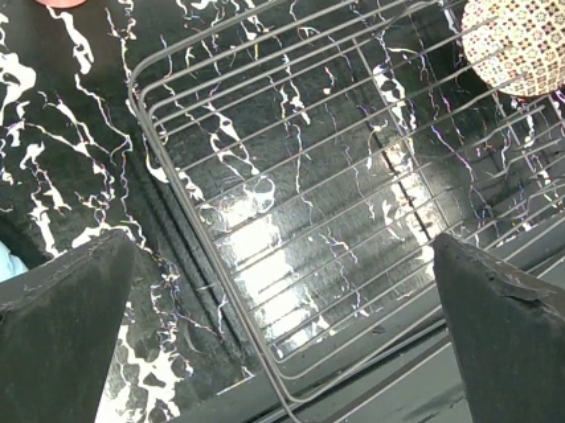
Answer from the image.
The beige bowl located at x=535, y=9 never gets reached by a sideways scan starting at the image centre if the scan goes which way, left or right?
left
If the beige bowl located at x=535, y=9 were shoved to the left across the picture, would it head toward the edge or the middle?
the middle
